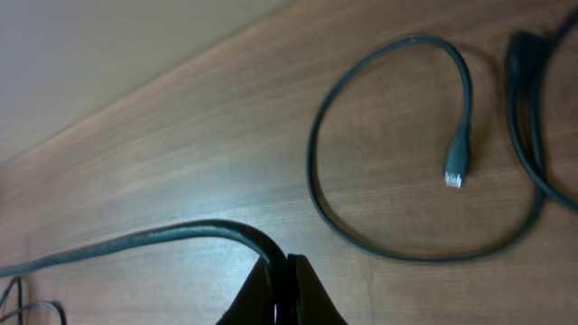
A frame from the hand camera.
The surface at (396,260) or the surface at (381,60), farther from camera? The surface at (381,60)
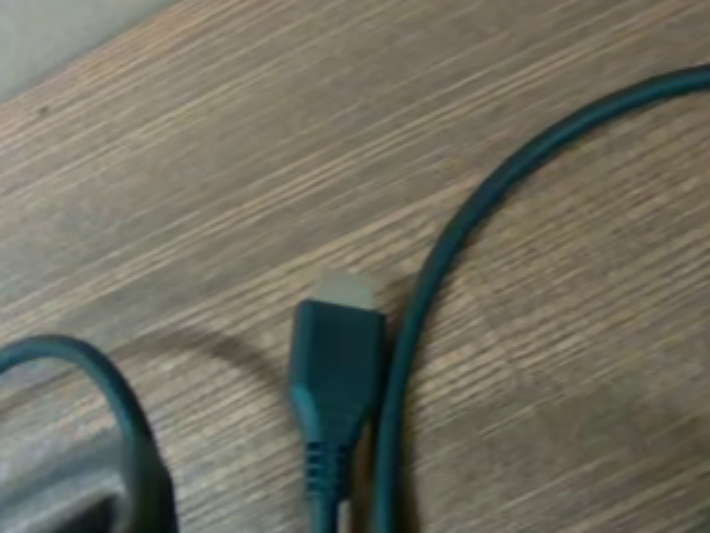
The surface at (617,132) or the surface at (273,34), farther from camera? The surface at (273,34)
